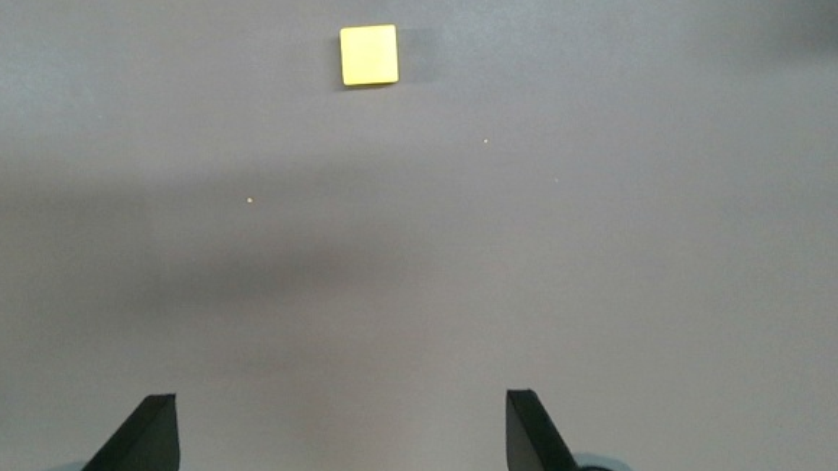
* **the yellow block alignment move from the gripper axis:** right 0.1 in and up 6.2 in
* **the yellow block observed depth:** 19.7 in
